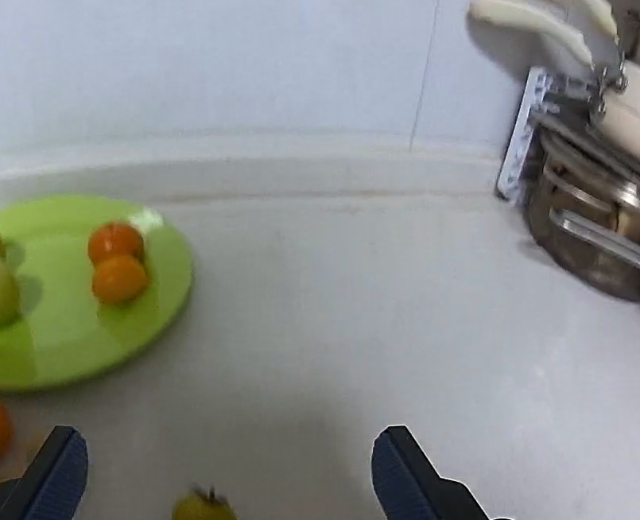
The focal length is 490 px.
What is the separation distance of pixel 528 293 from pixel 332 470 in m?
0.27

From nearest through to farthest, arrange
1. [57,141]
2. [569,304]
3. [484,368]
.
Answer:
[484,368] < [57,141] < [569,304]

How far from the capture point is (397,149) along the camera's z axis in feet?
1.69

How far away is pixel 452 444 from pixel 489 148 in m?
0.39

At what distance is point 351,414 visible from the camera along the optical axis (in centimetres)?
28.4

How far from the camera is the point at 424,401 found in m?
0.30

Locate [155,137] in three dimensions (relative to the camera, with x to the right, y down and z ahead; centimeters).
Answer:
(-14.7, -11.5, 42.4)

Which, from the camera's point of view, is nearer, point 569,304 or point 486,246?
point 569,304

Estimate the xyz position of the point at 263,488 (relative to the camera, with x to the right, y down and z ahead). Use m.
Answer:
(-0.026, 0.117, 0.233)

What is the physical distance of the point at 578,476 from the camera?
26.6 cm

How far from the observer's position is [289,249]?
41.4cm

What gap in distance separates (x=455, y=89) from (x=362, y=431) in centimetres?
38.0

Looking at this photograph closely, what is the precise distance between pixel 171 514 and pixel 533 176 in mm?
510

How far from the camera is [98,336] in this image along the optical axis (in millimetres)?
285

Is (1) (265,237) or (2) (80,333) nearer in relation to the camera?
(2) (80,333)

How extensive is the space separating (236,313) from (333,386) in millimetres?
88

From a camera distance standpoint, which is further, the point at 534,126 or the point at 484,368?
the point at 534,126

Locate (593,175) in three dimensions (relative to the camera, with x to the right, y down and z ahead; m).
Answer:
(0.262, -0.083, 0.410)

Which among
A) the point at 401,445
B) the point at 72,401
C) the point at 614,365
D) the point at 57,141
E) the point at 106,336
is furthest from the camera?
the point at 57,141

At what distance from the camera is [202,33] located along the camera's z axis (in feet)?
1.26

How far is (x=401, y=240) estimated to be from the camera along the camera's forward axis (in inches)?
17.89

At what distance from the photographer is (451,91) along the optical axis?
497 mm

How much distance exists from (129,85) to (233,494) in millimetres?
341
